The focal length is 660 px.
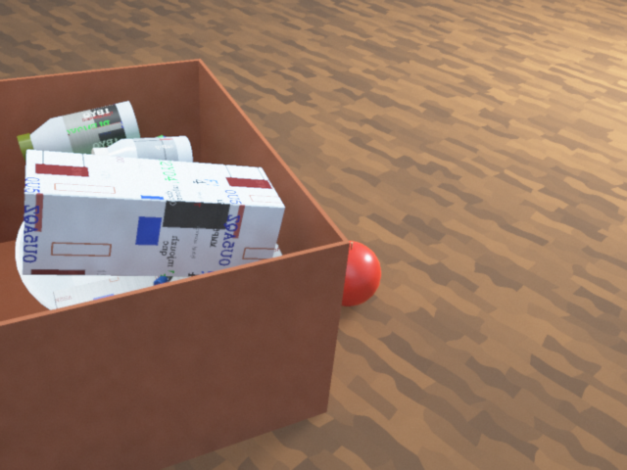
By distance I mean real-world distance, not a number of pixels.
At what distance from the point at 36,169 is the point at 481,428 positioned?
0.488 meters

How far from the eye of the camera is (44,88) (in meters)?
0.761

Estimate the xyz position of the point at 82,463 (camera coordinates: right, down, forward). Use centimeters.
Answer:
(-19.5, 19.4, 56.0)

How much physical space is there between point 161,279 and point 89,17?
117.0 centimetres

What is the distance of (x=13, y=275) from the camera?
2.632 feet

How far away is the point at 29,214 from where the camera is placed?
491 millimetres

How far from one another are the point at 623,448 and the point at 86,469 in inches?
20.44

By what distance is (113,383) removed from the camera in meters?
0.521

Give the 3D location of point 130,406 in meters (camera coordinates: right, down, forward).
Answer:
(-0.151, 0.142, 0.545)

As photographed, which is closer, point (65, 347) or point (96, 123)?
point (65, 347)

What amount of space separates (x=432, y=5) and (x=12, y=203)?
1.323 m

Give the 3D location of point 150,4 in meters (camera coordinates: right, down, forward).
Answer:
(-0.401, -0.567, 1.623)

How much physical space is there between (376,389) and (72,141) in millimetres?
425

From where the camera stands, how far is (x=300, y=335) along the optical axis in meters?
0.588

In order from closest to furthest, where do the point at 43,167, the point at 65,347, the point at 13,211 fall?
the point at 65,347, the point at 43,167, the point at 13,211

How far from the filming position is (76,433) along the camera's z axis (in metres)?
0.536

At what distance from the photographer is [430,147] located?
114.7 centimetres

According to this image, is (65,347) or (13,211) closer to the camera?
(65,347)

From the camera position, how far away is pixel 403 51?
1500 mm

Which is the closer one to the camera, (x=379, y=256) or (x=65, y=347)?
(x=65, y=347)

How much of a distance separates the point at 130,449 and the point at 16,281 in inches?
12.68

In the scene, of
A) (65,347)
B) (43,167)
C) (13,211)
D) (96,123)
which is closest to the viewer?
(65,347)

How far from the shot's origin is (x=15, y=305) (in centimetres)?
76.1
